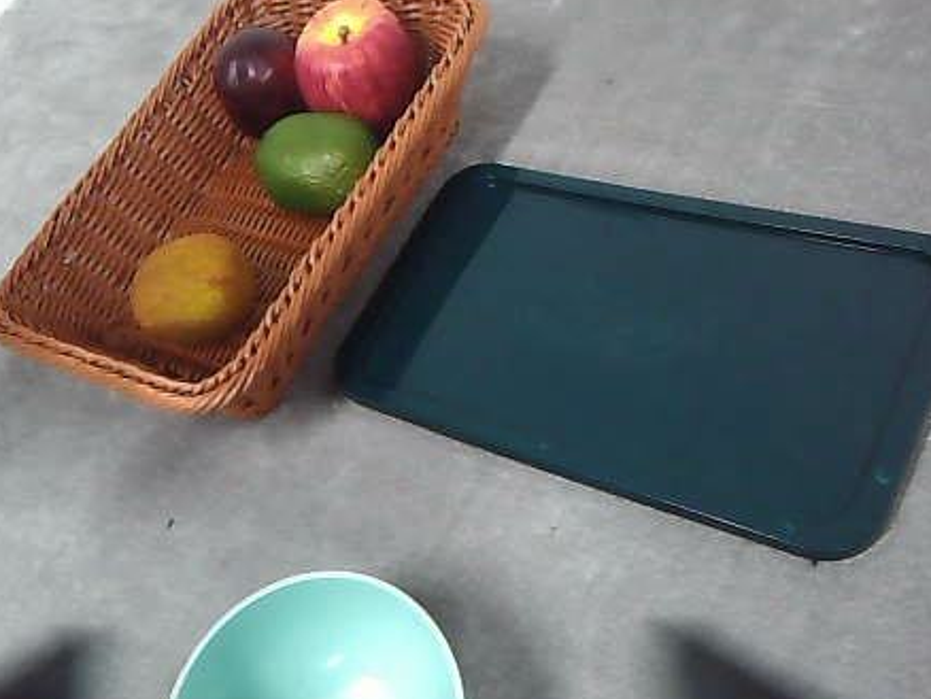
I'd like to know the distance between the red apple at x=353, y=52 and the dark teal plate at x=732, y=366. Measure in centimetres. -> Somewhere around 26.2 centimetres.
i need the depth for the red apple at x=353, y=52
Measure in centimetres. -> Approximately 52.0 centimetres.
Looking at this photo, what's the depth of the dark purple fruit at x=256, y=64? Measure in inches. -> The camera is 22.0 inches from the dark purple fruit at x=256, y=64.
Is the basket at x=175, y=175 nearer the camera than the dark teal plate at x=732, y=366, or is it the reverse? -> the dark teal plate
